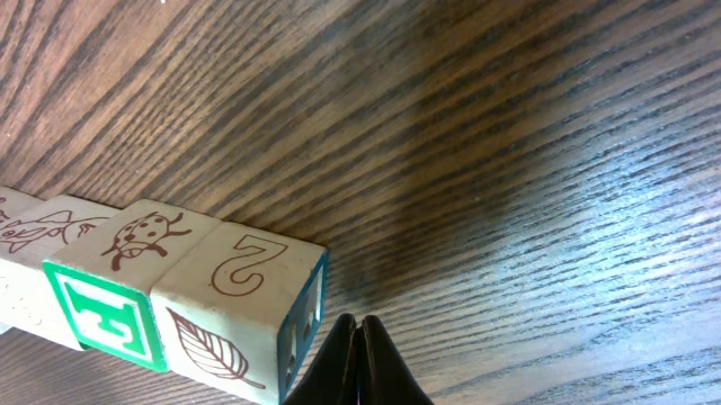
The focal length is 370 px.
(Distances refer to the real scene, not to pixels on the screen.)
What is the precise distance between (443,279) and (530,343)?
2.9cm

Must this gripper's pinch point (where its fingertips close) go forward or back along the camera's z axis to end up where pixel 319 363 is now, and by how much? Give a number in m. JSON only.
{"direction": "back", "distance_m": 0.028}

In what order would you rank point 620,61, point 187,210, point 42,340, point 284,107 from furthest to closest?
point 42,340 > point 187,210 > point 284,107 > point 620,61

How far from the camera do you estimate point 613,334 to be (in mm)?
86

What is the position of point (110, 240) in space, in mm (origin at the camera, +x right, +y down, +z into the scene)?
(-62, 10, 92)

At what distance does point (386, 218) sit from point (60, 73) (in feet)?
0.304

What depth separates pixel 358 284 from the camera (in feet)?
0.331

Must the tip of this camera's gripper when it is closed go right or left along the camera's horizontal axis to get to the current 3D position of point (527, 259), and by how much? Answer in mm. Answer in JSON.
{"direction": "right", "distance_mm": 39}

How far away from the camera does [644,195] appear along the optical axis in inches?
2.73

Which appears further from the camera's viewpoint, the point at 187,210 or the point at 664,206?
the point at 187,210

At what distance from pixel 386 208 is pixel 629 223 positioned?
5.0 centimetres

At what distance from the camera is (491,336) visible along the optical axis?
97 millimetres

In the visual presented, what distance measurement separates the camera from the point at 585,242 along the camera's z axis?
77mm

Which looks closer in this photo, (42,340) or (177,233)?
(177,233)

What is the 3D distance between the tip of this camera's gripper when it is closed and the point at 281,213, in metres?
0.037

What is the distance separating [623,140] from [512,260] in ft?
0.109

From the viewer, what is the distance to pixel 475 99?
7.0 centimetres

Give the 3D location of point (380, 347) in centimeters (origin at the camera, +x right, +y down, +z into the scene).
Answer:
(0.5, 2.9, 7.3)

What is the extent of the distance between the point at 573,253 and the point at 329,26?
70mm

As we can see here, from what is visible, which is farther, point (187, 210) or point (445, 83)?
point (187, 210)

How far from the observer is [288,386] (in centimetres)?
8.6

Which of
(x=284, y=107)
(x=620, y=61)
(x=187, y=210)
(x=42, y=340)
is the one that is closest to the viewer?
(x=620, y=61)

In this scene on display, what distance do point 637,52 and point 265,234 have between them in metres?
0.087

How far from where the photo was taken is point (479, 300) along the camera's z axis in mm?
92

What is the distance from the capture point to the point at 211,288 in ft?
0.263

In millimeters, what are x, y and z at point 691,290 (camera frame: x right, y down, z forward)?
(70, 19, 76)

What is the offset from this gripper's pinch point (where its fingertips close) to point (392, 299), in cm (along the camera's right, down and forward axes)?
(1.0, -0.8, 0.5)
